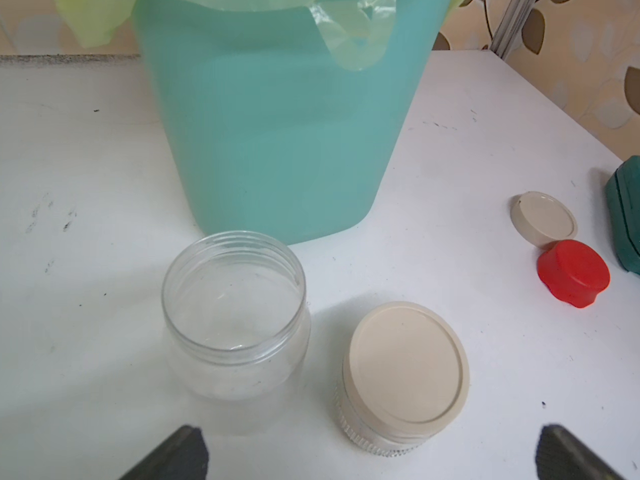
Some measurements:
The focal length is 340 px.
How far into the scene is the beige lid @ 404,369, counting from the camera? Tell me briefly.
Estimated at 7.9 inches.

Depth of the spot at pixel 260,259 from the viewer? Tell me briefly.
Depth: 7.3 inches.

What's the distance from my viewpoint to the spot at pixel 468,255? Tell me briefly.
14.0 inches, roughly.

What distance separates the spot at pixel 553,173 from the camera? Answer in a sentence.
The camera is 18.6 inches from the spot at pixel 553,173.

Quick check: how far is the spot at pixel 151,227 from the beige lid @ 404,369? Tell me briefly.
Straight line: 10.1 inches.

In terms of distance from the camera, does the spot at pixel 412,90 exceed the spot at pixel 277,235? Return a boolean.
False

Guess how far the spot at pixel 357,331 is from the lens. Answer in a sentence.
It's about 8.4 inches away.

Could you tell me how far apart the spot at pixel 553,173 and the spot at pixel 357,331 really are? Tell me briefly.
Just about 17.7 inches.

